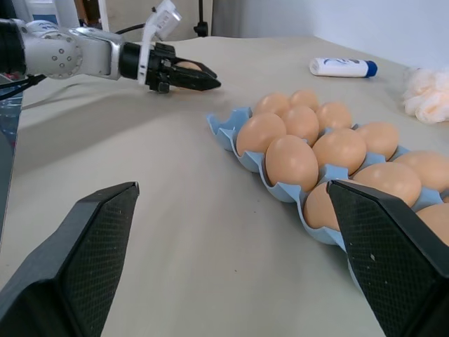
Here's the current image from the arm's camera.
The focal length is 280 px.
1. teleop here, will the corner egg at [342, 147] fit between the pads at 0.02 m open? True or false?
false
